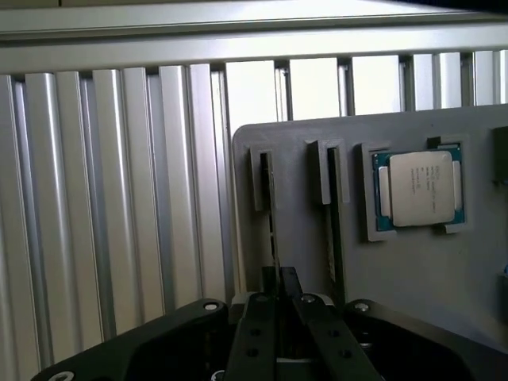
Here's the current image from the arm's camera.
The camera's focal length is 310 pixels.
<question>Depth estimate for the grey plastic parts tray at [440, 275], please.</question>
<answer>Roughly 19.5 centimeters from the viewpoint.</answer>
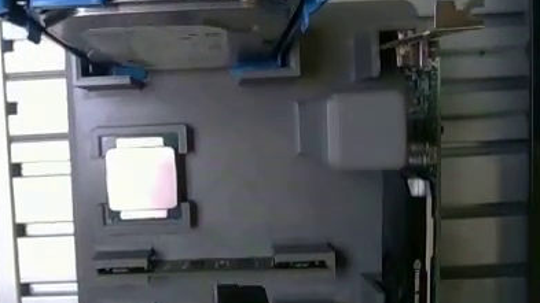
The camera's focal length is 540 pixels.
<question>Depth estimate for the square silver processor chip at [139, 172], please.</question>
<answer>Roughly 32.6 centimeters from the viewpoint.</answer>
